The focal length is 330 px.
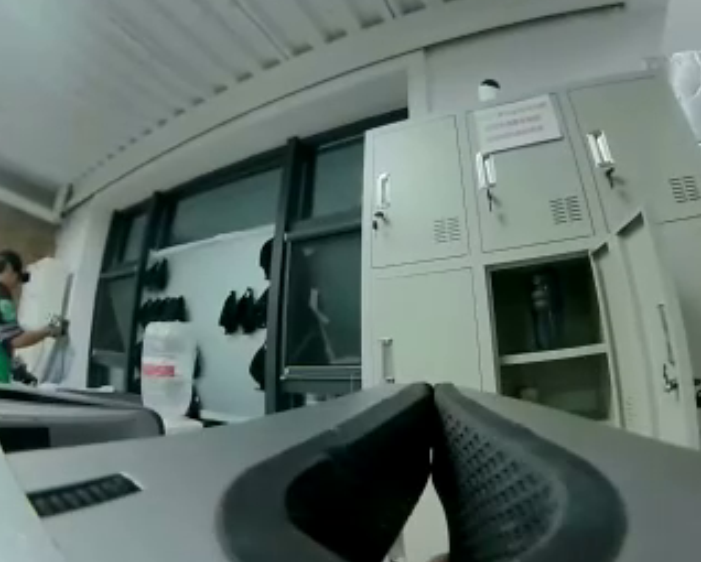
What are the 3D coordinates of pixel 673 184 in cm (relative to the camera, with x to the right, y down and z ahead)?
(75.3, -20.2, 53.0)

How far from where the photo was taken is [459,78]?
1.454 meters

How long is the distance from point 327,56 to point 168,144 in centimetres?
166.2

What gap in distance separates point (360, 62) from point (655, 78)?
63.03 inches

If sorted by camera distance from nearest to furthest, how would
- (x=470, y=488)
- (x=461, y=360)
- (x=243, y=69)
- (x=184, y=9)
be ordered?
(x=470, y=488)
(x=461, y=360)
(x=184, y=9)
(x=243, y=69)

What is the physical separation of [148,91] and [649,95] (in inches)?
125.81

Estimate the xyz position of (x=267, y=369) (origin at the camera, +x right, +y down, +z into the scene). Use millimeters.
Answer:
(-473, 502, 1953)

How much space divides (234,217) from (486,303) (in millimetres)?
2379

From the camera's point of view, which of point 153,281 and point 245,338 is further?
point 153,281

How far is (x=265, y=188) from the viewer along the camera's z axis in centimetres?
256.3

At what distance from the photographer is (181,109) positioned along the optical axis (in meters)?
2.548

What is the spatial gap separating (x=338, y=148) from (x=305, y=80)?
0.537m

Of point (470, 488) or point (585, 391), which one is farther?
point (585, 391)

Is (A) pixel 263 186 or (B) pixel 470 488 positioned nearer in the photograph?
(B) pixel 470 488

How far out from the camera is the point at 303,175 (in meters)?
2.344

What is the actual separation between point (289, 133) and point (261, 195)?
53.1 cm

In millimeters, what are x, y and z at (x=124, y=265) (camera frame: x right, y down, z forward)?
(-2325, -83, 3286)

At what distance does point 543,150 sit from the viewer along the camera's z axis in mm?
719

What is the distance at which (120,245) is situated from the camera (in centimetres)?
366.6

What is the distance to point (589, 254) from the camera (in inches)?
24.56

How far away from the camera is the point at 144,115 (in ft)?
8.636

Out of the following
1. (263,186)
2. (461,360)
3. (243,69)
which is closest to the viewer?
(461,360)

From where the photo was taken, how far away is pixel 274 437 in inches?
3.18
